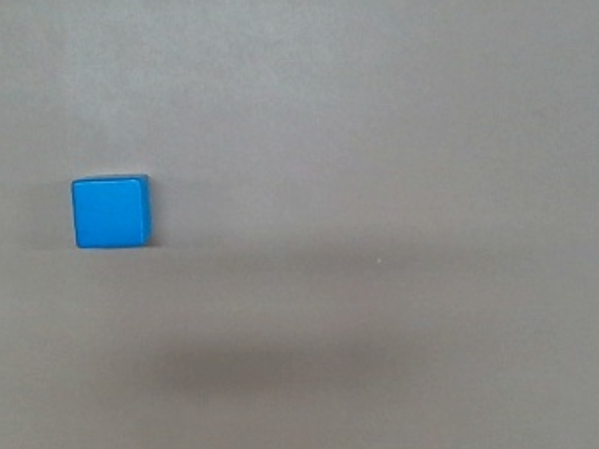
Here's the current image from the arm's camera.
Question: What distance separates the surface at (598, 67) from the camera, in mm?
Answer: 549 mm

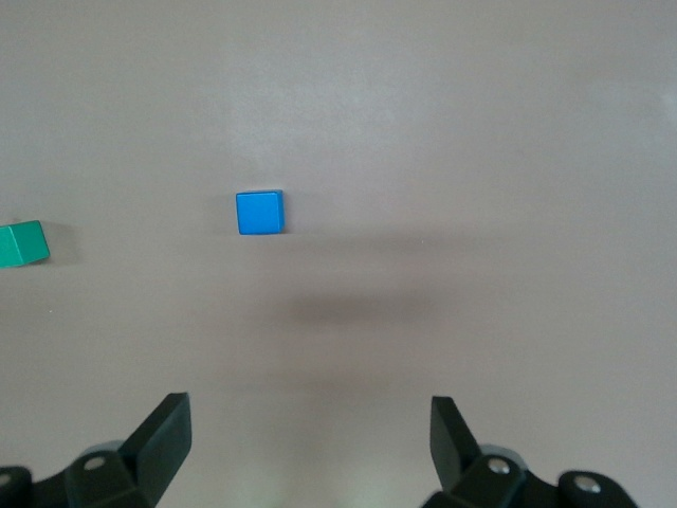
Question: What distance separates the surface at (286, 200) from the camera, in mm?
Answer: 530 mm

